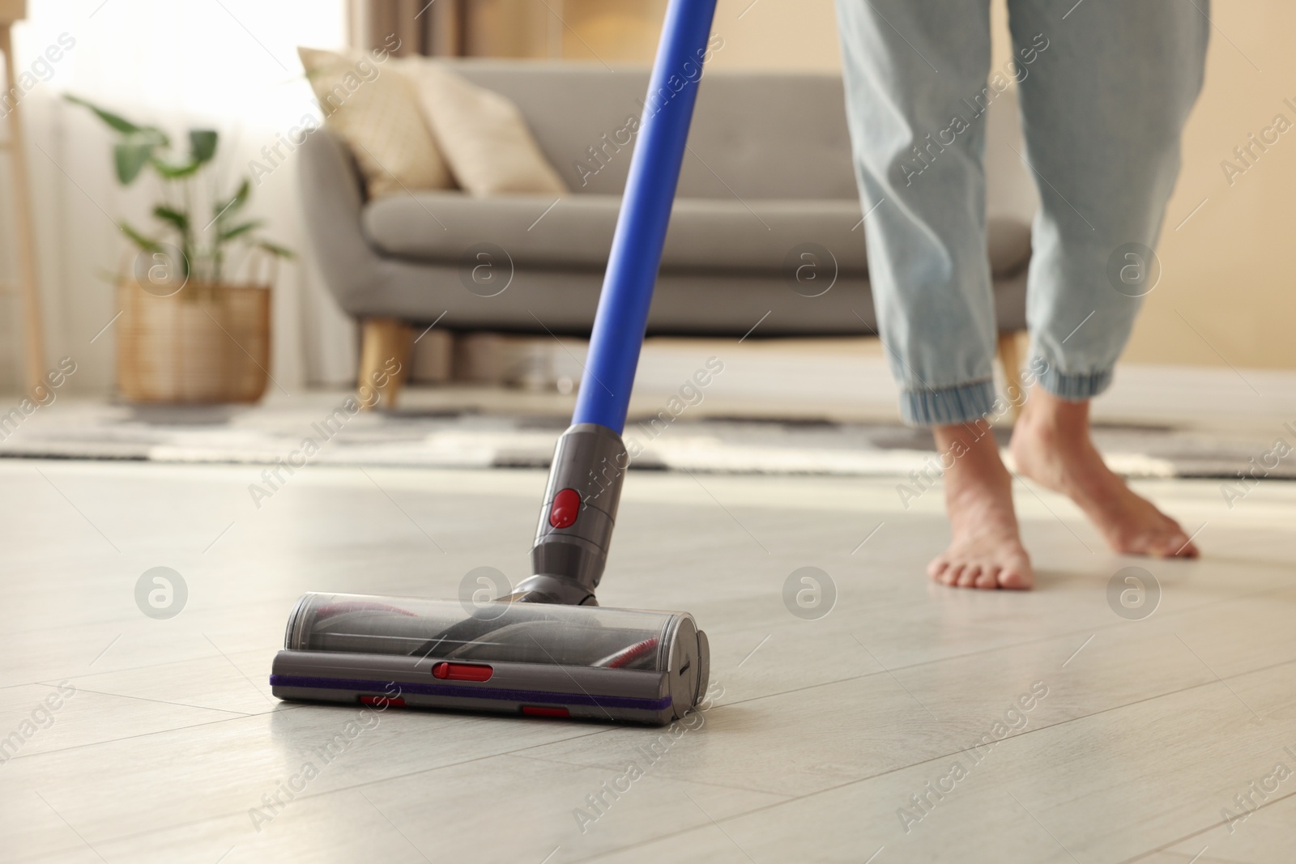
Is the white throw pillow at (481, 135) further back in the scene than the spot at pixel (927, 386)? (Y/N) Y
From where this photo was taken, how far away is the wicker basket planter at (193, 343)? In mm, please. 4517 mm
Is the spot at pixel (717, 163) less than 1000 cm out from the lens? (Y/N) Y
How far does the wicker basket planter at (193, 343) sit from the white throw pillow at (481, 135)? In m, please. 0.718 m
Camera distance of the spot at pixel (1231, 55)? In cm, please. 486.0 cm
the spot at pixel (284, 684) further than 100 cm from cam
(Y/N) Y
